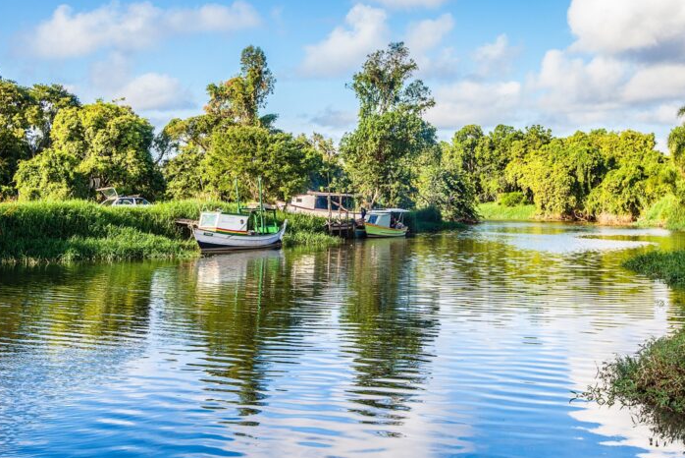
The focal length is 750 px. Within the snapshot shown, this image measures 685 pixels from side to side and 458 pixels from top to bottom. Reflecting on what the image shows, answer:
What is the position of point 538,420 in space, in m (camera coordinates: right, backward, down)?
(2.59, -10.28, 2.53)

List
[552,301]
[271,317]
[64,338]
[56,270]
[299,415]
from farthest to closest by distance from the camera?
[56,270]
[552,301]
[271,317]
[64,338]
[299,415]

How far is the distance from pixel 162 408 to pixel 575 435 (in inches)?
214

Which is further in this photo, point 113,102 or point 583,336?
point 113,102

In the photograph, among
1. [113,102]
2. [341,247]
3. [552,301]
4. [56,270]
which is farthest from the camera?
[113,102]

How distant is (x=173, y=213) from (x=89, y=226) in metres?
6.52

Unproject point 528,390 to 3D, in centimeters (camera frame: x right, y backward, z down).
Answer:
(285, -1189, 248)

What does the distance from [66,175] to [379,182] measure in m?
29.2

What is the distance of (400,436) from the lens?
9406 millimetres

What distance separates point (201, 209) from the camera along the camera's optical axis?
142 feet

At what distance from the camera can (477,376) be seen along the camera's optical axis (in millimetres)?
12802

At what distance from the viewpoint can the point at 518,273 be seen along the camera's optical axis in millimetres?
30770

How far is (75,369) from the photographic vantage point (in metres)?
12.6

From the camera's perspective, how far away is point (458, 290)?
2505 centimetres

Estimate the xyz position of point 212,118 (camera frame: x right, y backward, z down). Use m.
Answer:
(-11.72, -66.80, -9.94)

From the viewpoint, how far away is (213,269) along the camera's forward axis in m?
31.3

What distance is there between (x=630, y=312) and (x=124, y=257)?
905 inches

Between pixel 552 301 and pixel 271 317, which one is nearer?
pixel 271 317

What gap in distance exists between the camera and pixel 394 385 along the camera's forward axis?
1207cm

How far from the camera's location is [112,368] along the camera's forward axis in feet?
42.1

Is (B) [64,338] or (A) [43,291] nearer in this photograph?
(B) [64,338]

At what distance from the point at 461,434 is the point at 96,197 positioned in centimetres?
4527

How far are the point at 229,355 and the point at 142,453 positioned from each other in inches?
217
